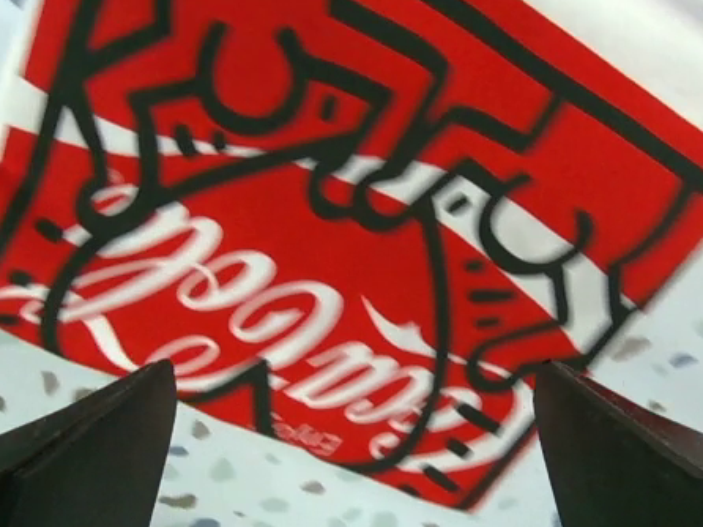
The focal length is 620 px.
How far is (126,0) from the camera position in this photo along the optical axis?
21.5cm

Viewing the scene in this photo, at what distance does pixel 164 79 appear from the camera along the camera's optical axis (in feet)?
0.735

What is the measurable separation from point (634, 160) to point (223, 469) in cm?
23.8

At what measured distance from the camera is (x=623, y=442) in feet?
0.325

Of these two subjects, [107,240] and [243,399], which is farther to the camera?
[243,399]

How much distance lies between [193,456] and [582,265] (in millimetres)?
206

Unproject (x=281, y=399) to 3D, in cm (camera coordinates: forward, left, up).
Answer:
(27.5, 3.1, -6.1)

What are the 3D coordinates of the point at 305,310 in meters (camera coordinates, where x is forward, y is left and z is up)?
(0.259, 0.019, -0.020)

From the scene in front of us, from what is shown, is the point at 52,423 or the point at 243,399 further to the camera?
the point at 243,399

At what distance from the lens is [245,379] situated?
10.61 inches

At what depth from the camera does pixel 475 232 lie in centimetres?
25.1

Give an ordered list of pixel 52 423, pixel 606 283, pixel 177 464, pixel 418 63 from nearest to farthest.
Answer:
pixel 52 423 < pixel 418 63 < pixel 606 283 < pixel 177 464

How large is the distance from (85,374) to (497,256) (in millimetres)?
192

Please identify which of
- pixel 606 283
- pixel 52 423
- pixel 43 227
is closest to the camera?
pixel 52 423

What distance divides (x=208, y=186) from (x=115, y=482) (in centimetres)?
14.6

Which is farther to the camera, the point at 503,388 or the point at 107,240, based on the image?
the point at 503,388

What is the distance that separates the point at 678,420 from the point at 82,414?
0.297 meters

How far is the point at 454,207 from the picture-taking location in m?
0.247

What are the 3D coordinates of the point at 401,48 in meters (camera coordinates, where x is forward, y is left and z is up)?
(0.222, -0.018, 0.076)

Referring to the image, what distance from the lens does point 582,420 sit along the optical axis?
0.119 m

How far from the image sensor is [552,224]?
25.3 cm

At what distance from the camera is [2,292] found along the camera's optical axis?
25.5cm

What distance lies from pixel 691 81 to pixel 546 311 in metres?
0.106
